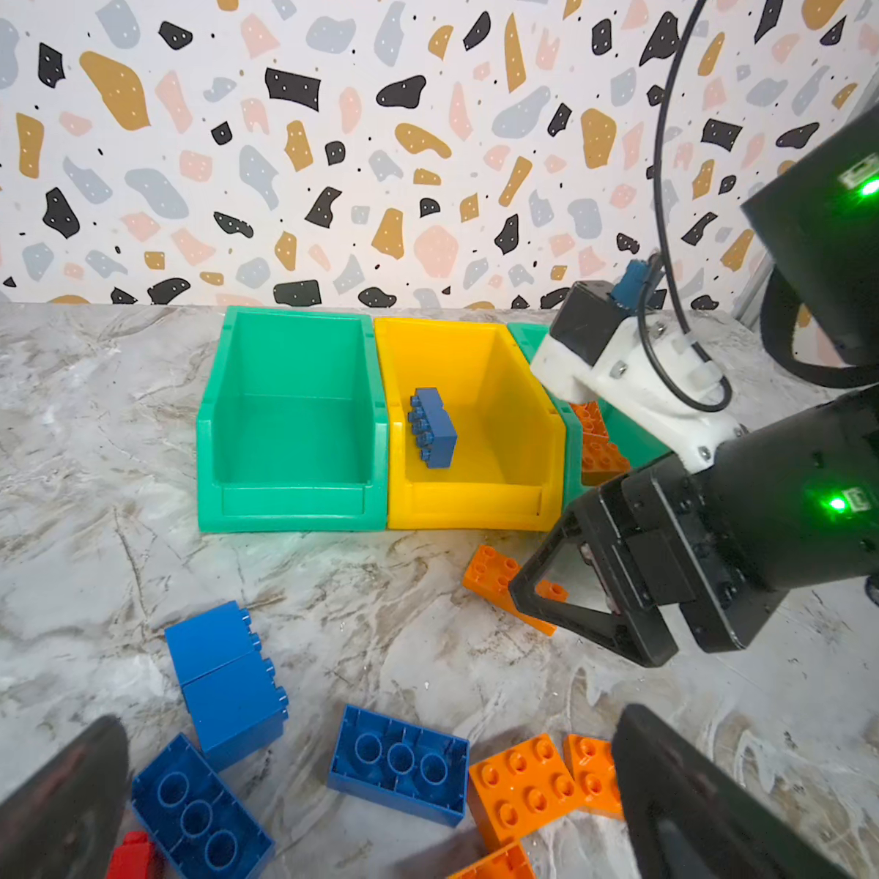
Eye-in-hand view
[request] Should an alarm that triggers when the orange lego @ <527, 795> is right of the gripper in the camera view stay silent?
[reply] No
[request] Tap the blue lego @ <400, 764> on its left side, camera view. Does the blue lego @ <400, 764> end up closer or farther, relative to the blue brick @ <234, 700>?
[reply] Farther
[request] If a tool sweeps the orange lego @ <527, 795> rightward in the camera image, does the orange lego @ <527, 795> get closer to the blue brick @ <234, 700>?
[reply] No
